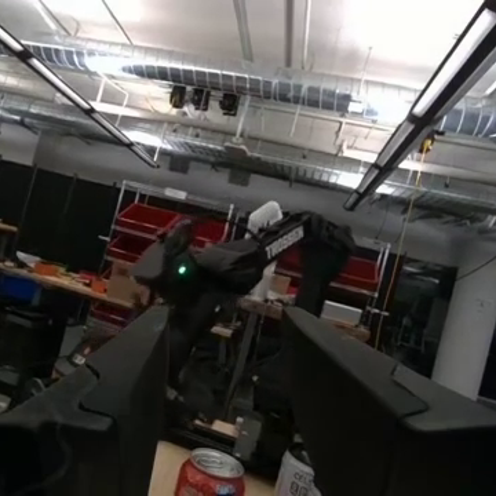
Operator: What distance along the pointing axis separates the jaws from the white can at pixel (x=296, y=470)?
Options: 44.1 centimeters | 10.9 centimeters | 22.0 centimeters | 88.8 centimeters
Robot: 22.0 centimeters
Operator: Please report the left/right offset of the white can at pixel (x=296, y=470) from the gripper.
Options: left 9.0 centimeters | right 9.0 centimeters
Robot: right 9.0 centimeters
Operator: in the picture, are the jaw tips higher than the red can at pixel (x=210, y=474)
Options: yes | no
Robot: yes
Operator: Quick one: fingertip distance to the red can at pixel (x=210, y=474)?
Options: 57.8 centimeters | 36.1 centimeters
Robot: 36.1 centimeters
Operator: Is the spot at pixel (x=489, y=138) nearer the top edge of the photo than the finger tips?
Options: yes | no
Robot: yes
